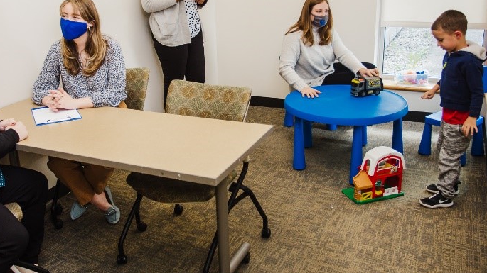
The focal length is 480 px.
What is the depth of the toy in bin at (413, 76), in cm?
434.0
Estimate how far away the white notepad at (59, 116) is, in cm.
247.5
